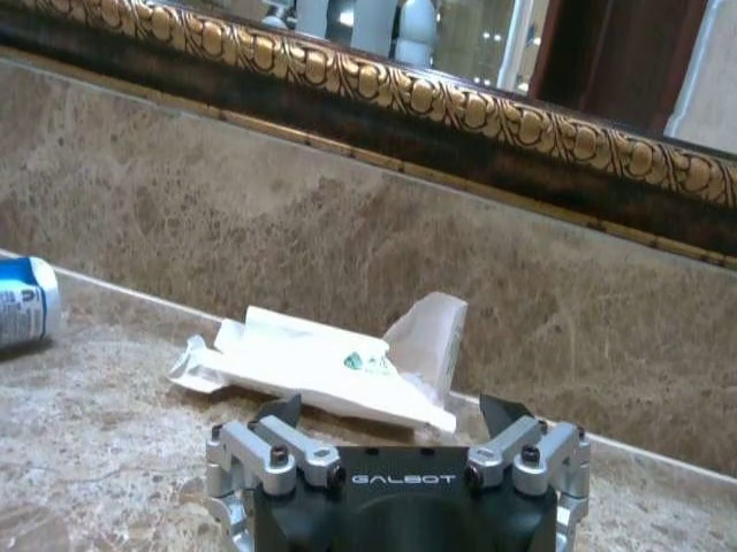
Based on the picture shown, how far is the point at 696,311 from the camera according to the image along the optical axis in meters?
0.284

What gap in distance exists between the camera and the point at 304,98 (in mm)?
281

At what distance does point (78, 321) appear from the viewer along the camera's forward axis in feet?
0.880

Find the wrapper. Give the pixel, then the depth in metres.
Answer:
[323, 362], 0.245 metres

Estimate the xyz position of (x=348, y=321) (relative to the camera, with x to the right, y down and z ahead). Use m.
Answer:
(-0.018, 0.024, 0.310)

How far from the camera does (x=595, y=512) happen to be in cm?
23.0

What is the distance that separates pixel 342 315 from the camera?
310 millimetres

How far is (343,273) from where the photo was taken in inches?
11.98

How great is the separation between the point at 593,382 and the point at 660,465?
7.0 cm

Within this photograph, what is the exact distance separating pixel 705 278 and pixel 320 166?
30.0cm

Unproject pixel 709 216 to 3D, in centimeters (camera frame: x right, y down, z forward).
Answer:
(24.6, -3.5, 26.8)

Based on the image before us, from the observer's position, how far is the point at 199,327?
11.89 inches

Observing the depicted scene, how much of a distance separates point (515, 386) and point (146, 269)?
0.319 m

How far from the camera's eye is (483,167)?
0.923 ft

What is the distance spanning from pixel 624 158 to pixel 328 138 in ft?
0.702
